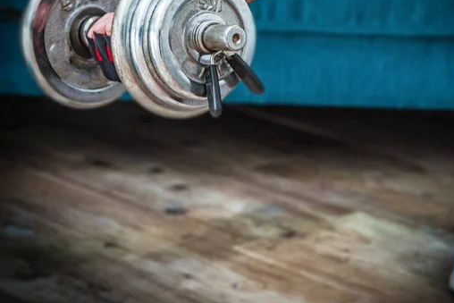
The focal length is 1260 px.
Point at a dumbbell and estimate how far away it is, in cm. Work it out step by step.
Location: (147, 37)
Edges: (21, 29), (255, 44)
Size in the image = √((255 − 21)² + (44 − 29)²) = 234 px
Real size ≈ 26.5 cm
Distance from the camera = focal length × real size / size in the image = 1260 × 26.5 / 234 = 142.7 cm
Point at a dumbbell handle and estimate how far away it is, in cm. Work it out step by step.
Location: (200, 36)
Edges: (79, 30), (245, 39)
Size in the image = √((245 − 79)² + (39 − 30)²) = 166 px
Real size ≈ 18.3 cm
Distance from the camera = focal length × real size / size in the image = 1260 × 18.3 / 166 = 138.9 cm
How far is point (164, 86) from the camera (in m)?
1.408
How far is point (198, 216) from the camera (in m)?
1.817
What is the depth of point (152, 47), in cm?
137.8
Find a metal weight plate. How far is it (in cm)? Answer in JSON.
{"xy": [167, 37], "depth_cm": 138.2}
